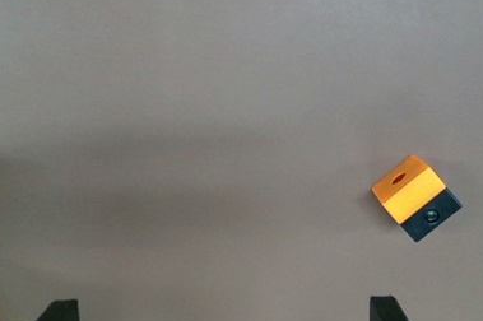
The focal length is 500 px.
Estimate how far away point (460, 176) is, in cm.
65.3
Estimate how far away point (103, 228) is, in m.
0.683
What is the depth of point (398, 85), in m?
0.638
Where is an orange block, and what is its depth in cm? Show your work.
Pixel: (412, 185)
Opposite edges: (385, 206), (431, 168)
Span in pixels = sqrt((431 - 385)**2 + (206 - 168)**2) = 60 px
Real span ~ 7.0 cm
Depth = focal length * real span / span in pixels = 500 * 7.0 / 60 = 58.3 cm
